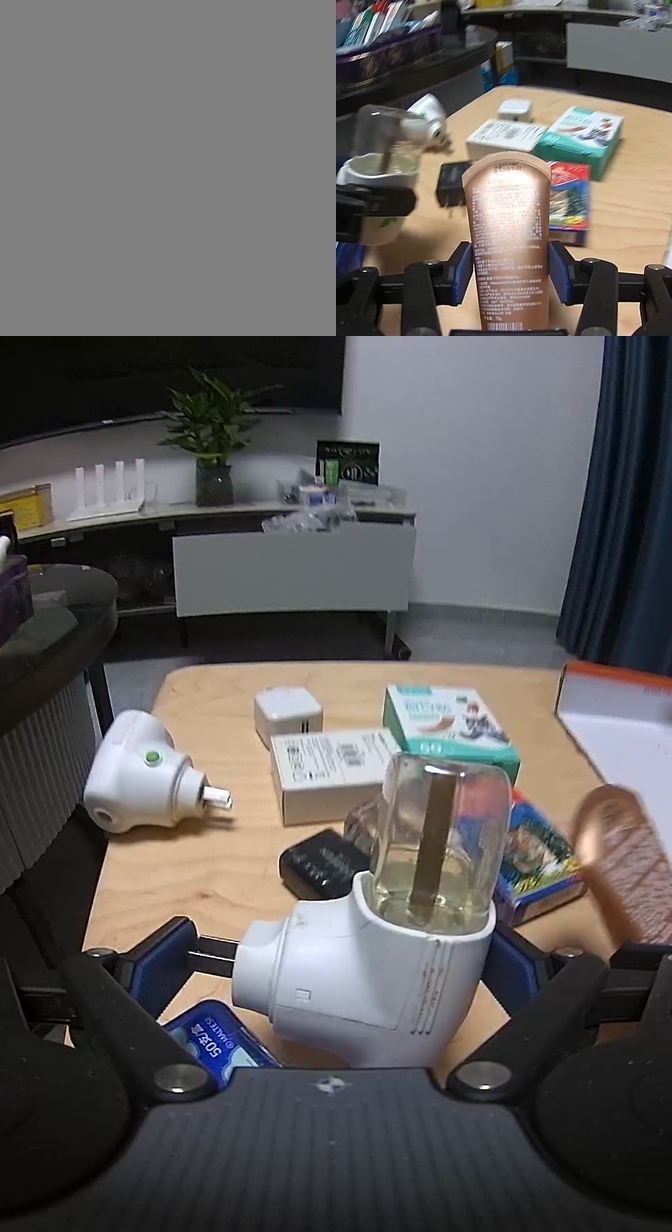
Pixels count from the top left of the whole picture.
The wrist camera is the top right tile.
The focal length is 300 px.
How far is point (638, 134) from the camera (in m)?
0.364
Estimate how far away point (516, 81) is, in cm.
147.3
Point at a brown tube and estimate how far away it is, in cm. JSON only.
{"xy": [511, 237], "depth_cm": 12.4}
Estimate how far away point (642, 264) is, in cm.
20.6
